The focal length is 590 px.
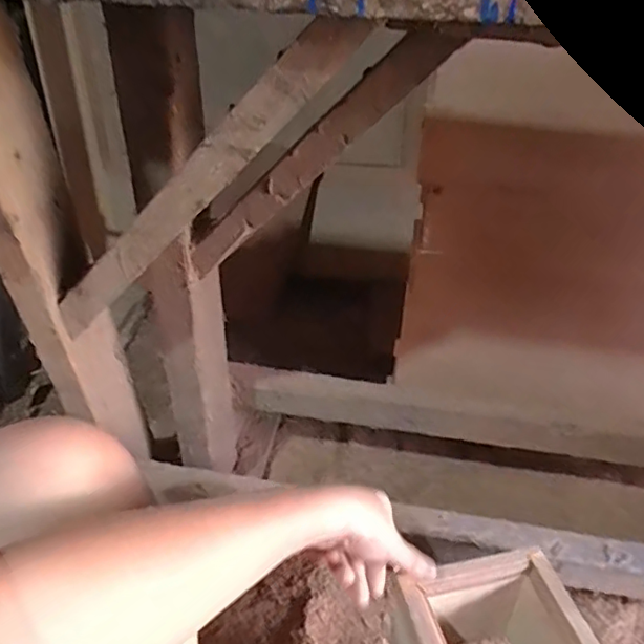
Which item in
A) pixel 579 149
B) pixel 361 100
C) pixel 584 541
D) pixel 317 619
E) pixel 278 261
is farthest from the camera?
pixel 278 261

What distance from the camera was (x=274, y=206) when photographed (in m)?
0.55

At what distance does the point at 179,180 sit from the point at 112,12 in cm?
13.1

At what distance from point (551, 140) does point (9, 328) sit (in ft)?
3.04

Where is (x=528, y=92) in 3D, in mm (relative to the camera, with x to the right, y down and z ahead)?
(256, -285, 738)

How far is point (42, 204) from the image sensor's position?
535mm

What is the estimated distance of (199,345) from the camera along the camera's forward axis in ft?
2.27

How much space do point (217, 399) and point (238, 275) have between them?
11.97 inches

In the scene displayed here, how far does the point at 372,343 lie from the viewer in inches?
47.38

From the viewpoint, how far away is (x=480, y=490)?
3.016 ft

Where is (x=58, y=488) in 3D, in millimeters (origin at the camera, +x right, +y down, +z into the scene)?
(-179, 113, 404)

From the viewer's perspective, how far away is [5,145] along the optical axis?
1.575ft

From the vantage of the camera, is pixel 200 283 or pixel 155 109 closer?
pixel 155 109

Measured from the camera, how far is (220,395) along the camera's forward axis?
2.554ft

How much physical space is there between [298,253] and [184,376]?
1.419 ft

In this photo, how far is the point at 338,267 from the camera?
1121 mm

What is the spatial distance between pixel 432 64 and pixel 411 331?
0.46 metres

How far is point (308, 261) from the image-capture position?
1.09m

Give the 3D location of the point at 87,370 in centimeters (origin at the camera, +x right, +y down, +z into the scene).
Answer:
(-26.1, 5.4, 66.1)

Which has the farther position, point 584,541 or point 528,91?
point 528,91

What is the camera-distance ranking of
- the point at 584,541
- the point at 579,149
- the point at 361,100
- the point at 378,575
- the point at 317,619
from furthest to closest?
the point at 317,619, the point at 579,149, the point at 584,541, the point at 378,575, the point at 361,100

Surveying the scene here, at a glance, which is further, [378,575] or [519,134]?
[519,134]

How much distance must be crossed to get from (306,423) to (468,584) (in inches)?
18.62
